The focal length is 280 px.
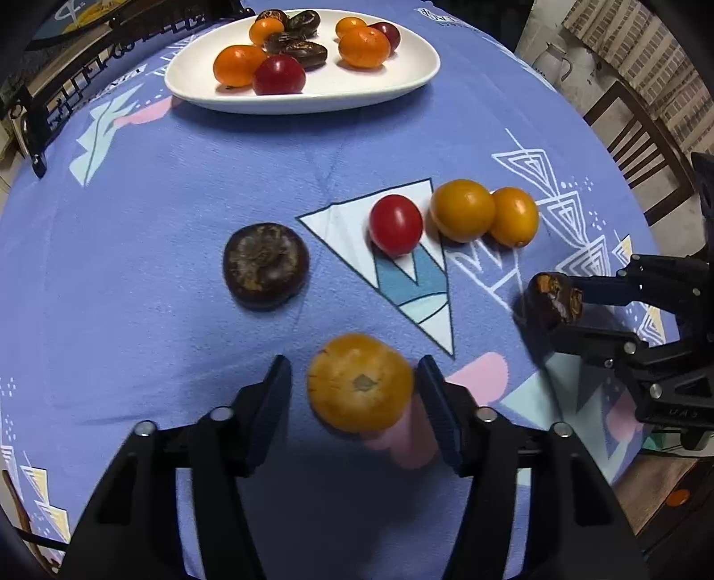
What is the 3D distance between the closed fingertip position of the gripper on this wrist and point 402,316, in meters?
0.035

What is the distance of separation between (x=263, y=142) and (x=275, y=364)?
14.5 centimetres

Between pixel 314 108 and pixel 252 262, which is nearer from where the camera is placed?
pixel 252 262

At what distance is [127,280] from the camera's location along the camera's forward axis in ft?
0.406

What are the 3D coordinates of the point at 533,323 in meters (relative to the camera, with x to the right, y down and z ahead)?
(0.113, 0.019, 0.145)

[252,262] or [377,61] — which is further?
[377,61]

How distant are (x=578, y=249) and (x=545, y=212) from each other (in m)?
0.043

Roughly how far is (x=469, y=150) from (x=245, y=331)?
203 mm

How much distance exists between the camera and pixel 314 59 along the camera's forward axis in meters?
0.170

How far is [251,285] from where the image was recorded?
0.115 meters

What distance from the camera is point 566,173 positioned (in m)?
0.195

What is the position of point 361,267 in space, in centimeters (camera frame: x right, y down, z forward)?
(0.4, -1.4, 14.3)

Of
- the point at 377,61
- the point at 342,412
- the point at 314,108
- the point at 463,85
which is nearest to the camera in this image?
the point at 342,412

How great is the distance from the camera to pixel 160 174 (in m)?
0.145

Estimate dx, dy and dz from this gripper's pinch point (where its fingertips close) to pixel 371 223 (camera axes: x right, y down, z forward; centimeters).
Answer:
(0.9, -7.0, 0.3)

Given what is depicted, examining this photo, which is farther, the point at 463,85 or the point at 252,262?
the point at 463,85

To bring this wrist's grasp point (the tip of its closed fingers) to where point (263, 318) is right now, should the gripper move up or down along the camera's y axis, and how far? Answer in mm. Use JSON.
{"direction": "up", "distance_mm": 23}

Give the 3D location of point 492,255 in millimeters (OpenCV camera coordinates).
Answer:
(88, -24, 156)

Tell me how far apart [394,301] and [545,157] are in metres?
0.224

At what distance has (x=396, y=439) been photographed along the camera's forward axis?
11.8 cm

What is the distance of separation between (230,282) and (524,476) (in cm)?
19.9

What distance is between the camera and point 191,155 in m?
0.152

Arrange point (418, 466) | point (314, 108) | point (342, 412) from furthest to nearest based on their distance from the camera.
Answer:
point (314, 108), point (418, 466), point (342, 412)

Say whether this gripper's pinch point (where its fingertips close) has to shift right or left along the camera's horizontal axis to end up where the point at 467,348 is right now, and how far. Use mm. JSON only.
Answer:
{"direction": "right", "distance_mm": 62}

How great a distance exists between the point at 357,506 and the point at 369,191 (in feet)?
0.571

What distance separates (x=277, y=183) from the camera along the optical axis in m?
0.151

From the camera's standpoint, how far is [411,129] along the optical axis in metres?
0.179
